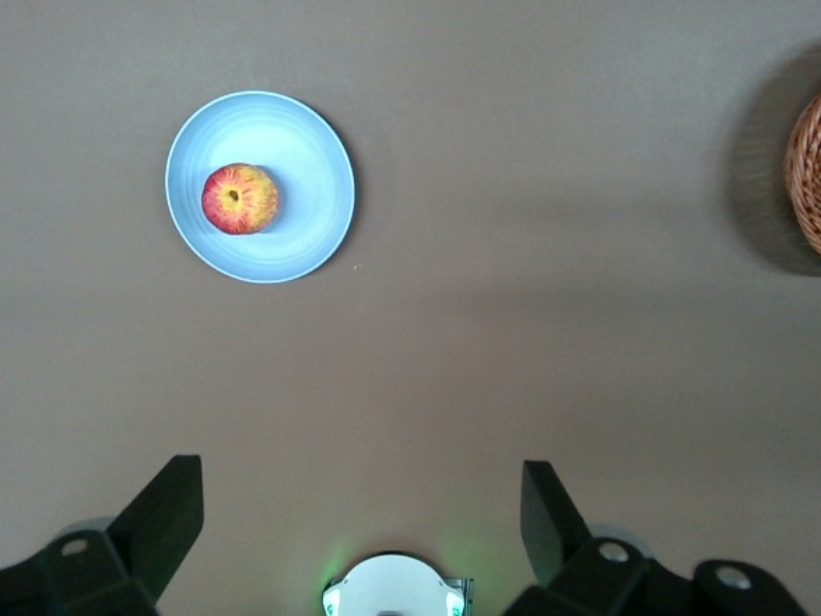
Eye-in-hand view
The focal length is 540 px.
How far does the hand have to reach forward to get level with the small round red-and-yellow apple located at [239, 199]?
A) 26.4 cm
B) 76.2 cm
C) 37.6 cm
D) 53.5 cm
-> C) 37.6 cm
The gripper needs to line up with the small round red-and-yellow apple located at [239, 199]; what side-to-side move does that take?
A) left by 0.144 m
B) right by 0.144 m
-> A) left by 0.144 m
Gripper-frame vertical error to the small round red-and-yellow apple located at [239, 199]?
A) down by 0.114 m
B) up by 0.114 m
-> B) up by 0.114 m
